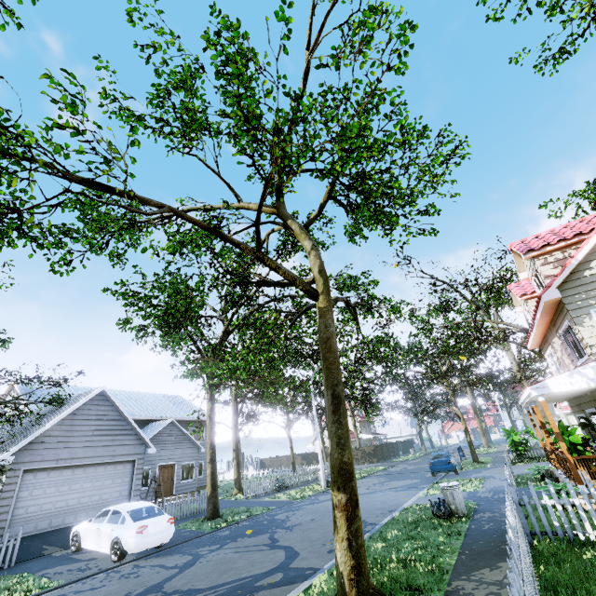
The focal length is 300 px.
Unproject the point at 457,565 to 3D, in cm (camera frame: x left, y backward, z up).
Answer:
(-333, -622, -559)

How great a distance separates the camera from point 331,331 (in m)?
7.24

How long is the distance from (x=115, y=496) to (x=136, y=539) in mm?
7213

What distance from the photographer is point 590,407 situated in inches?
463

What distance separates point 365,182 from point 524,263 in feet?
28.8

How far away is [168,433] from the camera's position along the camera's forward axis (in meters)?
23.9

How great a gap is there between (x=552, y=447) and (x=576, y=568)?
8.43 meters

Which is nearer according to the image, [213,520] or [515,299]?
[213,520]

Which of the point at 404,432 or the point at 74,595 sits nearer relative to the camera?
the point at 74,595

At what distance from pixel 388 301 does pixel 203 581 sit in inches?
462

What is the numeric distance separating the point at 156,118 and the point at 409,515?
1615 cm

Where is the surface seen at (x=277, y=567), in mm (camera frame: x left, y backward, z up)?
(517, -7699, -6965)

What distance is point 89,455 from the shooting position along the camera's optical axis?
1484 centimetres

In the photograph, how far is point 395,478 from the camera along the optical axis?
22688 mm

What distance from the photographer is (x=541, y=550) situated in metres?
6.42

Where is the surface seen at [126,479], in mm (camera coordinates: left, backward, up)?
(9207, -15969, -9706)

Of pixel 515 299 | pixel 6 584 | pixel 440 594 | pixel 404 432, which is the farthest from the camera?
pixel 404 432

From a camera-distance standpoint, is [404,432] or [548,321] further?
[404,432]

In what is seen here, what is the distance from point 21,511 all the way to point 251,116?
1753 cm

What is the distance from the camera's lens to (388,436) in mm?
65375

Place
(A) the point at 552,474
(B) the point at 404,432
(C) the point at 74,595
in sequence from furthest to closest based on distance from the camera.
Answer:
(B) the point at 404,432
(A) the point at 552,474
(C) the point at 74,595

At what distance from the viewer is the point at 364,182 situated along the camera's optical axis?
408 inches

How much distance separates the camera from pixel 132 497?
15.8m
